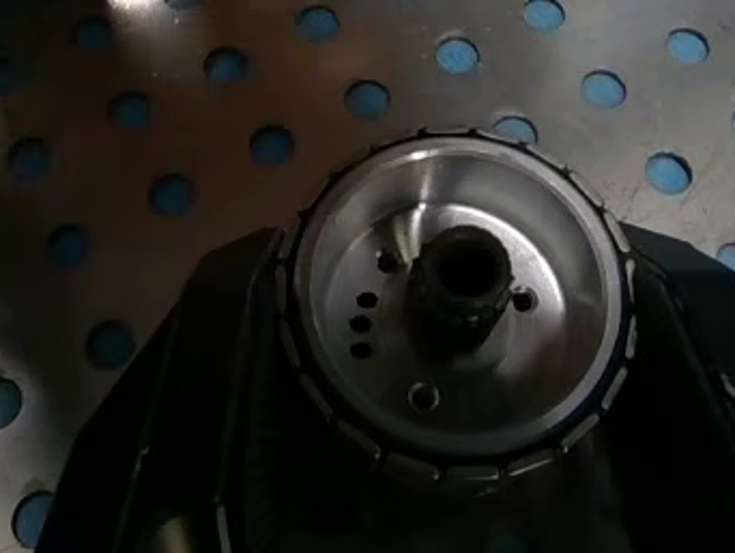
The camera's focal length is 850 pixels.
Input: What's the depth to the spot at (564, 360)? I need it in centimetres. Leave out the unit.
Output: 8.7
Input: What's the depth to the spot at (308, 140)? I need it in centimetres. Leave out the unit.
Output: 12.0
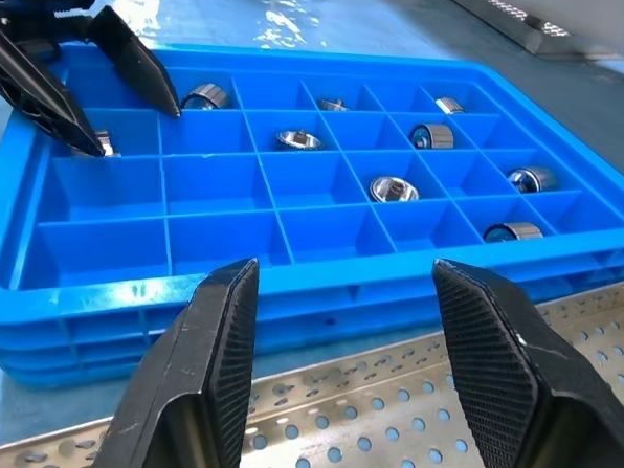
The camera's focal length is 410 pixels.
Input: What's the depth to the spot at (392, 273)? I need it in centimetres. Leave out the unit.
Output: 17.1
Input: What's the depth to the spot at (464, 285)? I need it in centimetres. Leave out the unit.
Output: 8.7
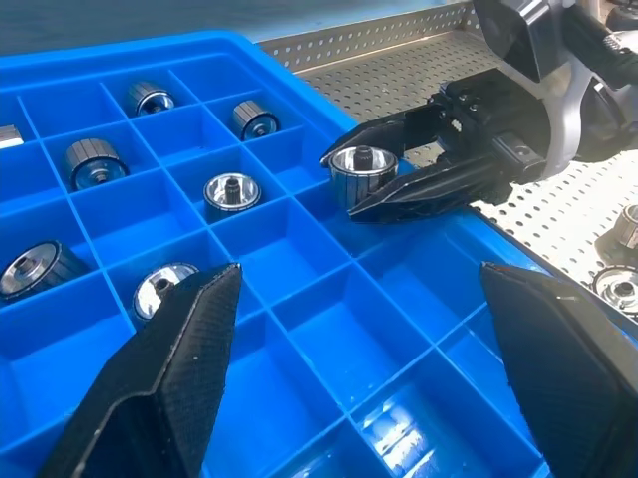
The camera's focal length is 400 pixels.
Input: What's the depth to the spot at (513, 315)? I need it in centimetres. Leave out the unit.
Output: 8.7
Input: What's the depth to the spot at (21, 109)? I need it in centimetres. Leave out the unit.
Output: 24.7
